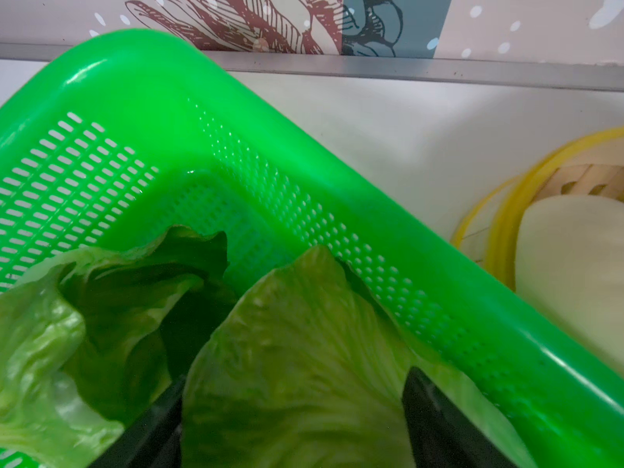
Of the pale round bun at (591, 283) and the point at (529, 206), nearest the camera position is the pale round bun at (591, 283).
Looking through the camera, the point at (564, 366) is about 9.3 centimetres away.
Checking the point at (280, 249) against the point at (576, 269), the one with less depth is the point at (576, 269).
The depth of the point at (4, 27) is 29.9 centimetres.
In the real scene, the pale round bun at (591, 283) and the point at (479, 58) are separated by 23.0 centimetres, point to point.
Measured from the camera, the point at (479, 58) is 25.3 centimetres away.
